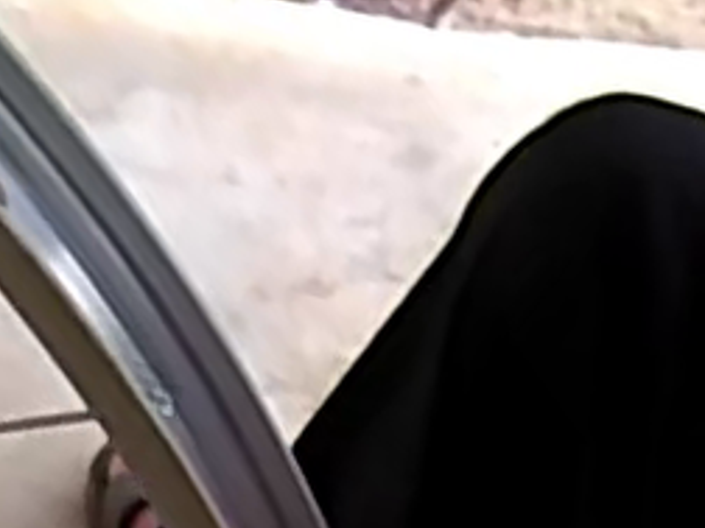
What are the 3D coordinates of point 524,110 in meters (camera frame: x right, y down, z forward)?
(0.134, -0.120, 1.327)

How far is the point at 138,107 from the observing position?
1.36m

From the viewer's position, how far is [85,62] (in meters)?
1.37

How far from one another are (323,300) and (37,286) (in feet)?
3.05

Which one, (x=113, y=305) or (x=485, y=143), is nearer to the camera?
(x=113, y=305)

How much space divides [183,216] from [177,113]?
110 mm

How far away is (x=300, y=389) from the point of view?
1148mm

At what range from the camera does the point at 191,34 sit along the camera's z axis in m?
1.48

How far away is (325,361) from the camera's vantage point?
45.54 inches

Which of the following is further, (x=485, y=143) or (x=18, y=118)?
(x=485, y=143)

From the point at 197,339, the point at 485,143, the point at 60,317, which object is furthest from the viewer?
the point at 485,143

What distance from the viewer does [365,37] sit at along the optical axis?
1554mm

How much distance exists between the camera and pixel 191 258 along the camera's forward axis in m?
1.26

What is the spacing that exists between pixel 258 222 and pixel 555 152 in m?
0.69

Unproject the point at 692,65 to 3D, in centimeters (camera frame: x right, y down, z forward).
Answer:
(28.6, -16.7, 143.8)

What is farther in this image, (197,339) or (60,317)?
(197,339)

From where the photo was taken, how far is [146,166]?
1.33 metres

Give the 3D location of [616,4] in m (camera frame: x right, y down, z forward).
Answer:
(0.283, -0.278, 1.828)

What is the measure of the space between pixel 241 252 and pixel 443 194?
0.16 meters

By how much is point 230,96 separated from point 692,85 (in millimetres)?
382

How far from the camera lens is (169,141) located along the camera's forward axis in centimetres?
133.6

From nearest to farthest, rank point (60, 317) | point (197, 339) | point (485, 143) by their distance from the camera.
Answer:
point (60, 317) < point (197, 339) < point (485, 143)

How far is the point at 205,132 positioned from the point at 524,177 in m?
0.78
